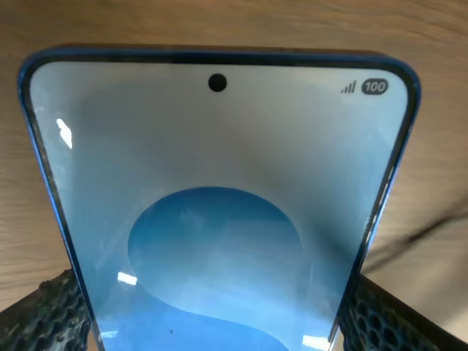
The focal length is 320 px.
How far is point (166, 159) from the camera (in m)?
0.069
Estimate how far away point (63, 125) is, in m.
0.065
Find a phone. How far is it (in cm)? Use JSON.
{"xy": [217, 151], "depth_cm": 6.8}
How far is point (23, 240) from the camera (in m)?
0.174
